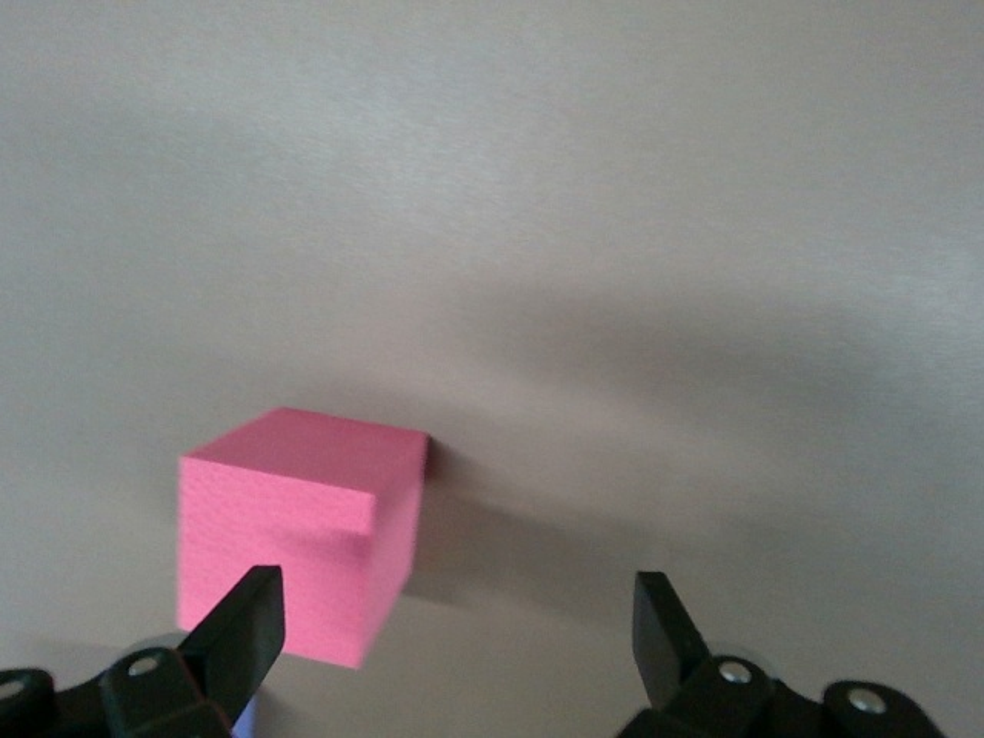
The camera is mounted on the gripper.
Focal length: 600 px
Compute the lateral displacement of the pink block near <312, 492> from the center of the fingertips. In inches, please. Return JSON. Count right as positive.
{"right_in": -1.7}
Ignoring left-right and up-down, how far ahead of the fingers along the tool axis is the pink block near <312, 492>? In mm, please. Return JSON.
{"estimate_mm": 11}
